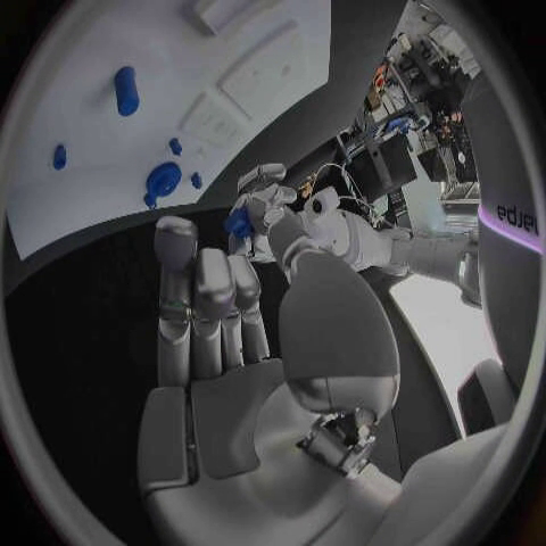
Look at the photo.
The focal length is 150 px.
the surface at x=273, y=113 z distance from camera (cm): 23.4
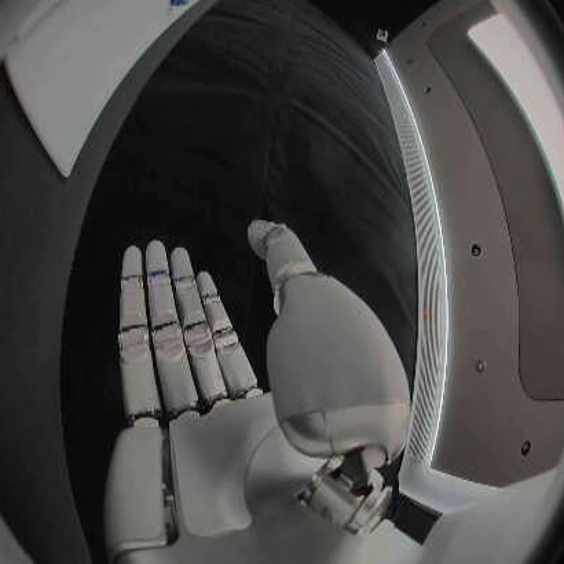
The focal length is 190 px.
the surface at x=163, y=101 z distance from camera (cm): 49.6
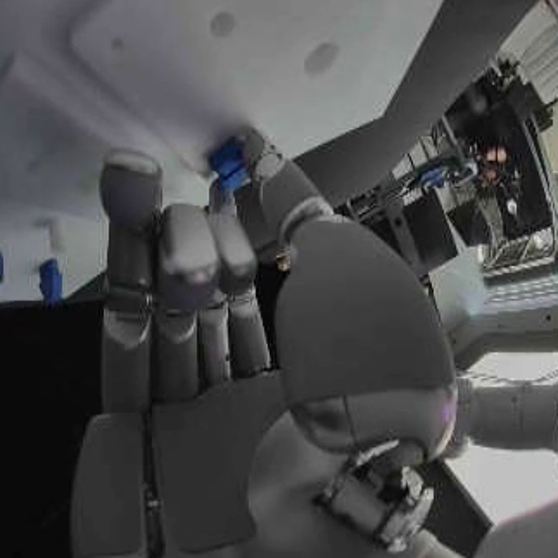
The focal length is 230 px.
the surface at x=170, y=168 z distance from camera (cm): 11.8
